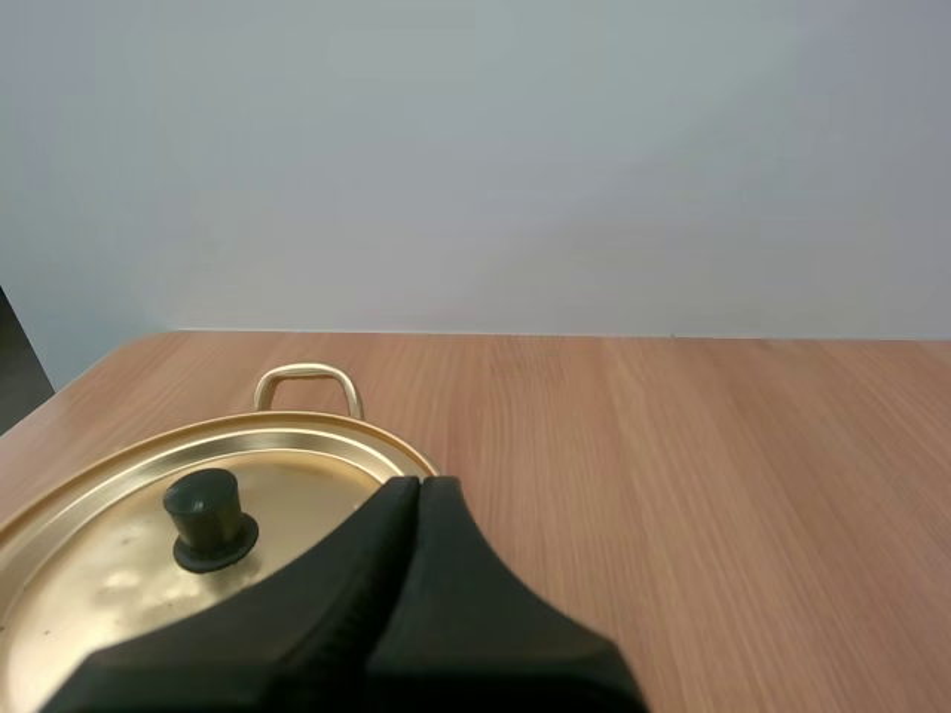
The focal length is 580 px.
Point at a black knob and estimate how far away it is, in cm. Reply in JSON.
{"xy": [202, 504], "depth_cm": 19.6}
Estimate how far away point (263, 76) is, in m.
0.416
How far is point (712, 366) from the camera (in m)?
0.455
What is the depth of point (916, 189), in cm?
42.8
